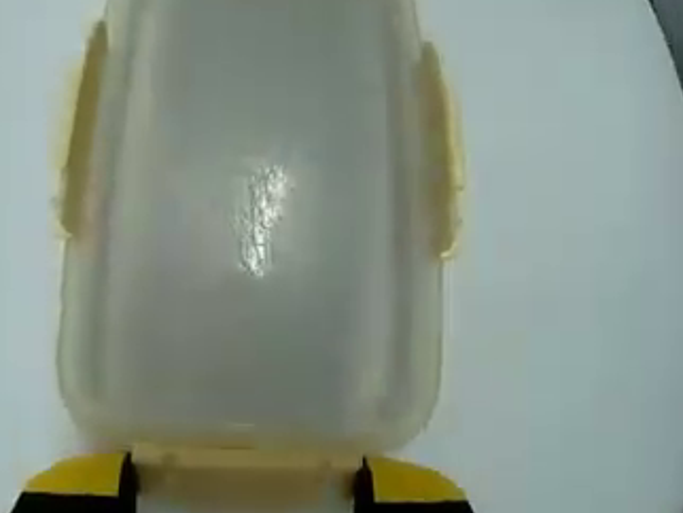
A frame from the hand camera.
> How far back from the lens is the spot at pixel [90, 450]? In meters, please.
0.12 m
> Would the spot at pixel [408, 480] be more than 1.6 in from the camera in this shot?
yes
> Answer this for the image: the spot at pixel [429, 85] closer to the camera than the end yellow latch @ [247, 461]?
no
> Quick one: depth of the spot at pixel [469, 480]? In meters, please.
0.15 m
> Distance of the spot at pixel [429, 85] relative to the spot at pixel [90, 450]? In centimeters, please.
17 cm
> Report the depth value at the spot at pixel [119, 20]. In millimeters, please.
131 mm
